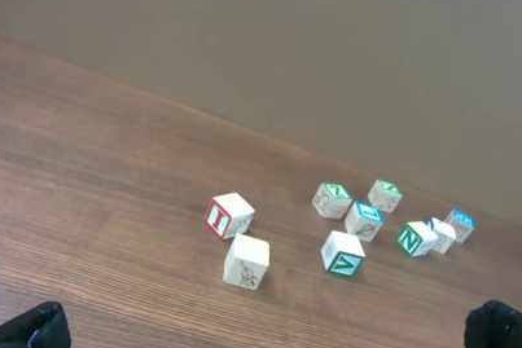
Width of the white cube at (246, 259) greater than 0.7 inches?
yep

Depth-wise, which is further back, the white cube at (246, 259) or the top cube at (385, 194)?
the top cube

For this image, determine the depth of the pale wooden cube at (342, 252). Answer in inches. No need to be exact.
16 inches

